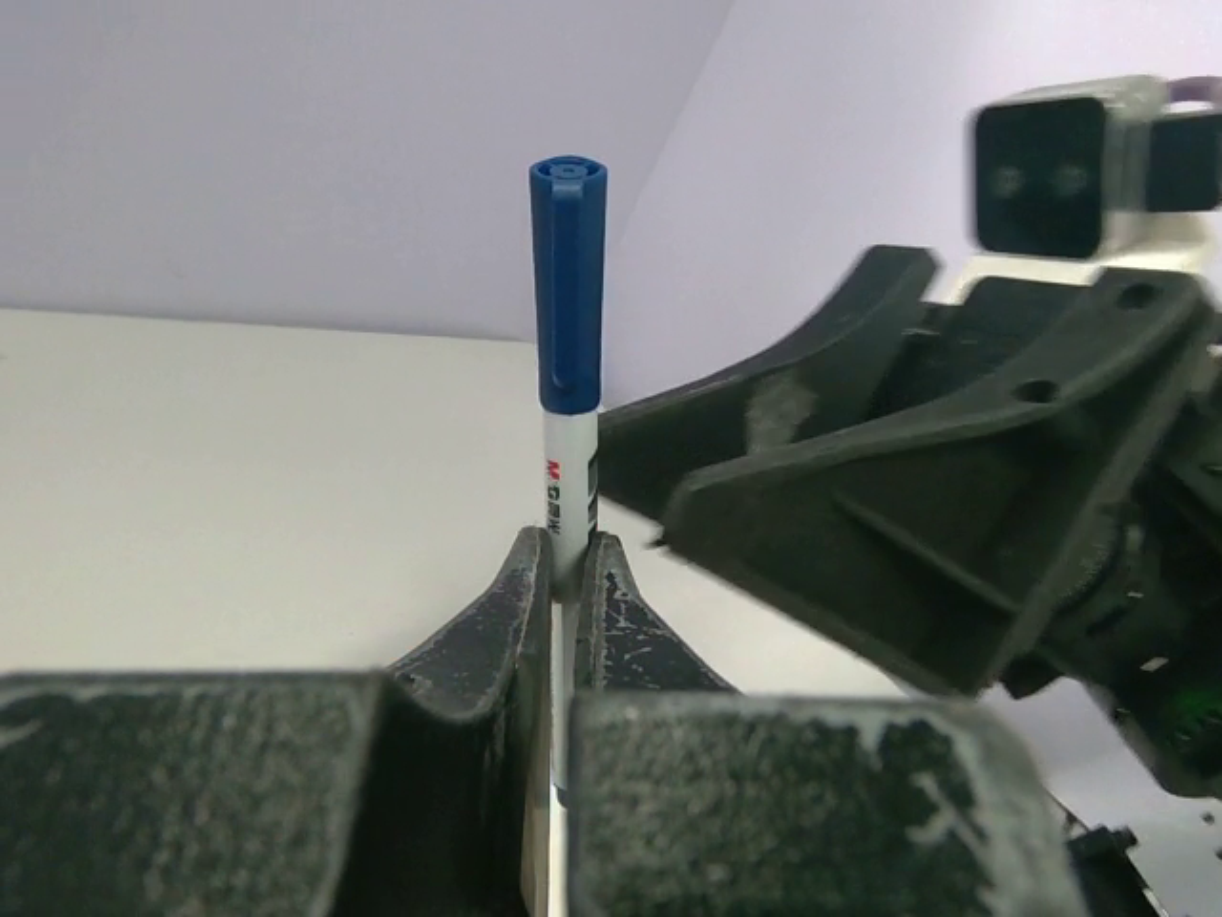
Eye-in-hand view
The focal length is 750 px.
In real life, the blue pen cap is about 4.1 cm long.
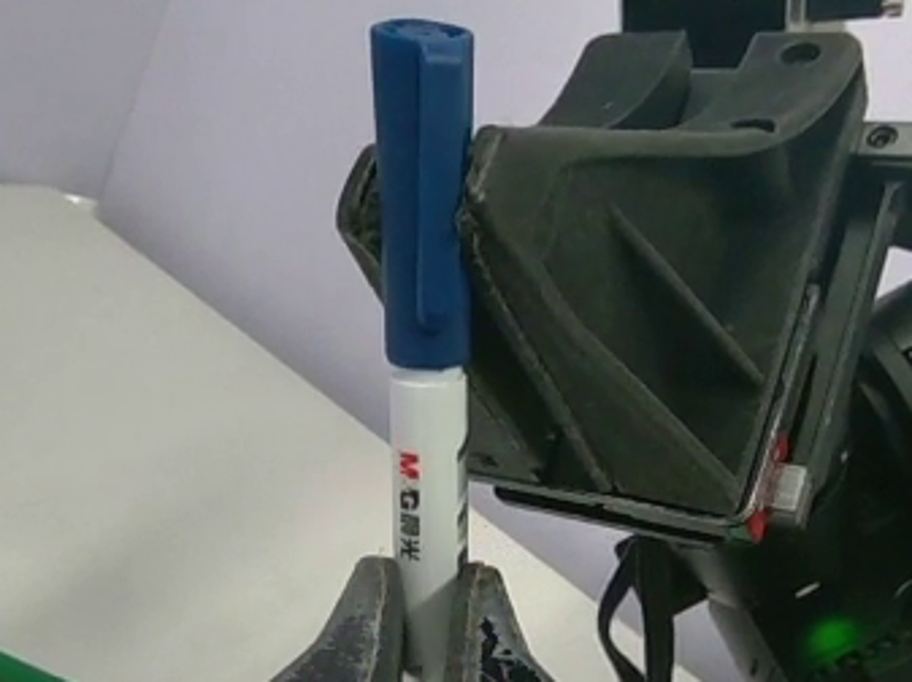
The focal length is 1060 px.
In real life, the blue cap is about 4.1 cm long.
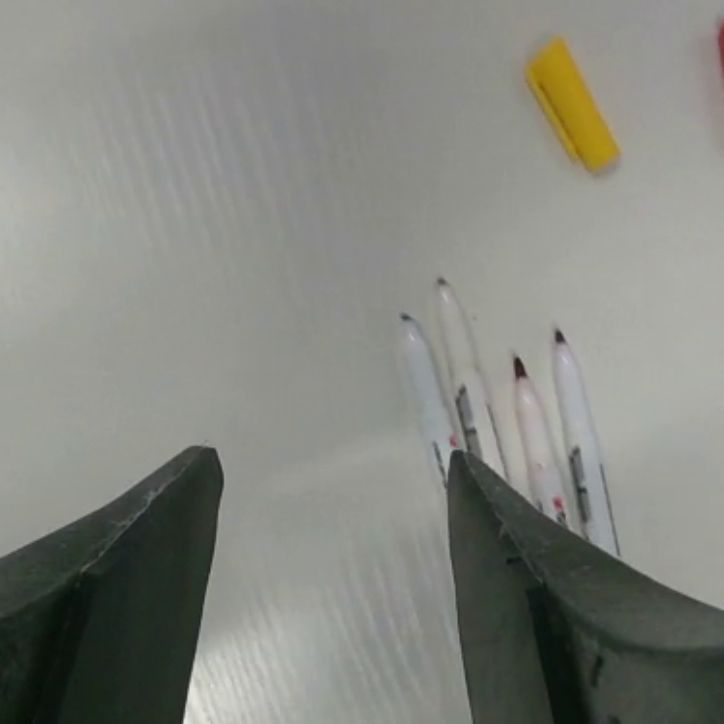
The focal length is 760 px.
In real life, the yellow cap is about 4.1 cm long.
